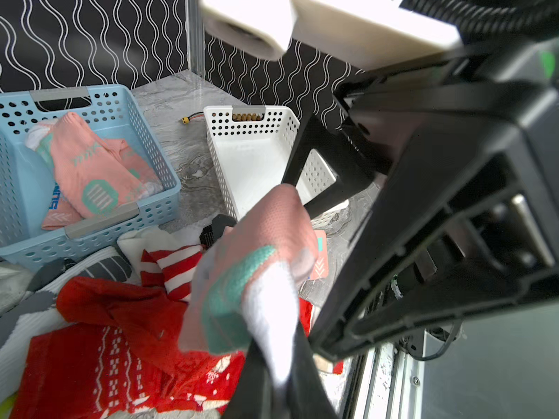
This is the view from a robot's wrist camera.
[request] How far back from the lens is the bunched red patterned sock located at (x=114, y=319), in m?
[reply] 0.257 metres
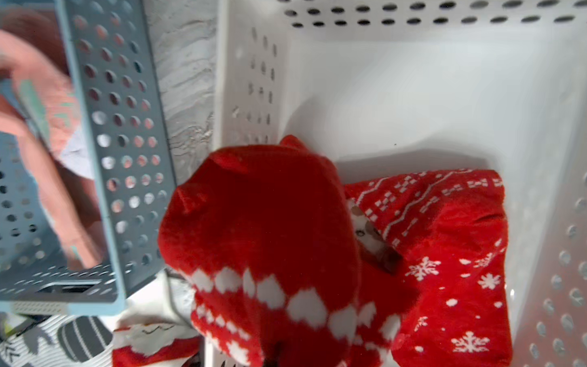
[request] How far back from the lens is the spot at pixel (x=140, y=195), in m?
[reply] 0.216 metres
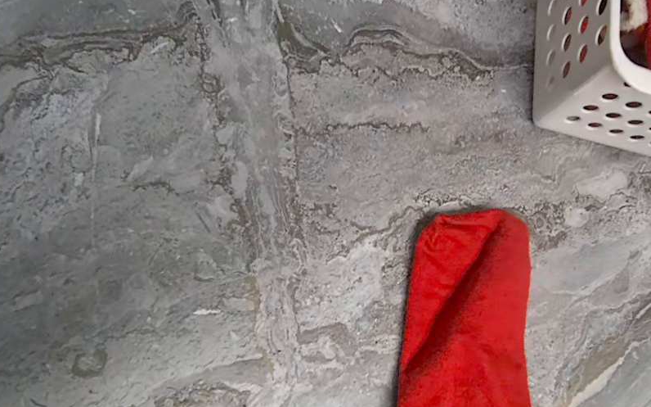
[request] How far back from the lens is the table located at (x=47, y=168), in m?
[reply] 0.270 metres
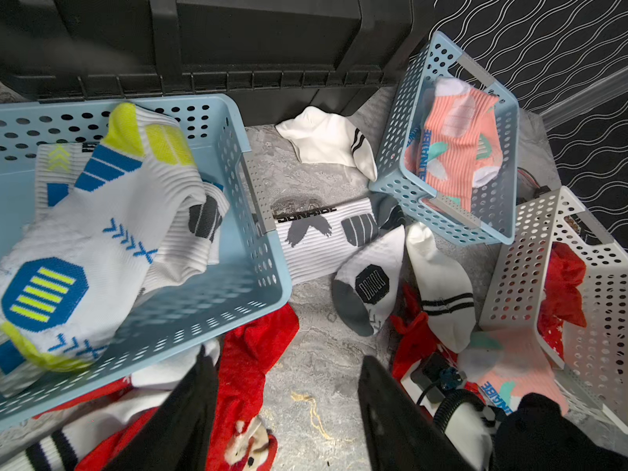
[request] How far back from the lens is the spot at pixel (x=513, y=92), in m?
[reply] 0.684 metres
